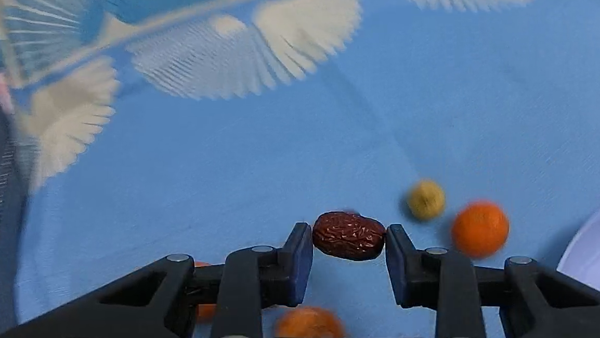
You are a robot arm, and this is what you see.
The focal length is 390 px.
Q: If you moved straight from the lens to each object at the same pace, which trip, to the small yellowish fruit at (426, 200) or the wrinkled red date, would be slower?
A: the small yellowish fruit
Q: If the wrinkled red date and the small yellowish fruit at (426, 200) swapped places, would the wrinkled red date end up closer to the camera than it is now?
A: no
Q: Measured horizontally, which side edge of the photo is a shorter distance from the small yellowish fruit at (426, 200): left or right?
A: right
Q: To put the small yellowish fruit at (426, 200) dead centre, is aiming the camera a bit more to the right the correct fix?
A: yes
